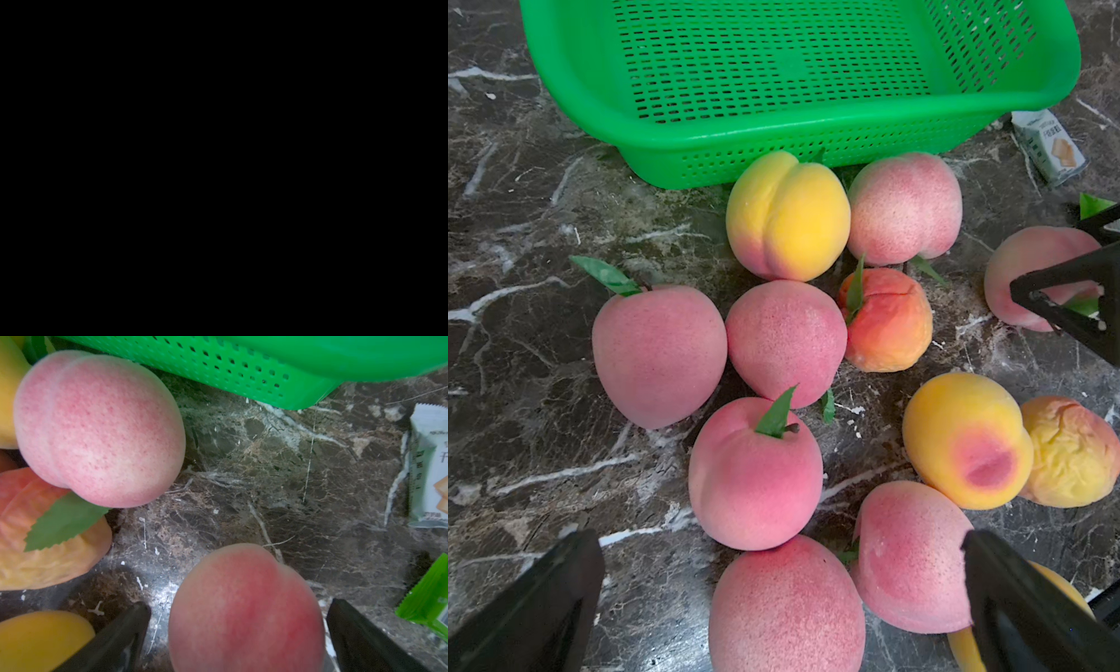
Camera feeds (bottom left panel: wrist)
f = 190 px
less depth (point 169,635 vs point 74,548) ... point 169,635
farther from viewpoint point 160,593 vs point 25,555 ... point 160,593
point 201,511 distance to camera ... 156 millimetres
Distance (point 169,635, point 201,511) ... 86 millimetres
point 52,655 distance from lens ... 117 millimetres
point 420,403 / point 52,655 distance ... 297 millimetres
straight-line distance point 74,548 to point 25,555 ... 20 millimetres
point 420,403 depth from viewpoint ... 135 millimetres
